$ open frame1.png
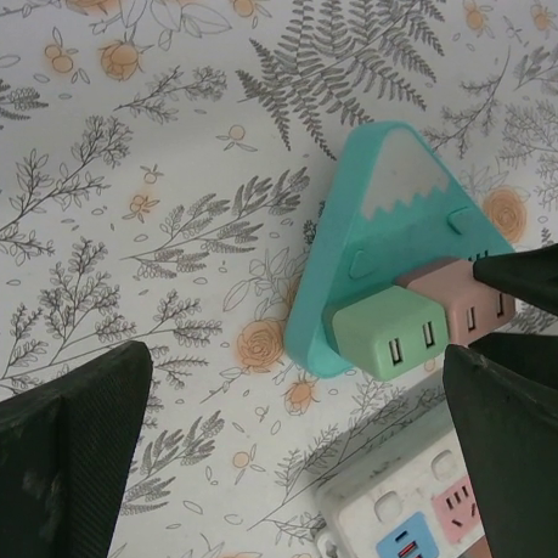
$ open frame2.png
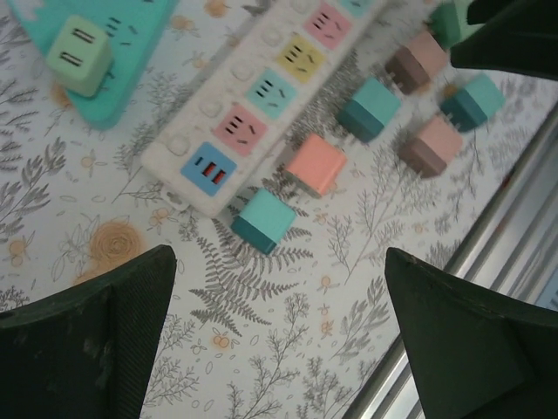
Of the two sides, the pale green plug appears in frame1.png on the right.
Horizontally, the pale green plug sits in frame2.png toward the left.
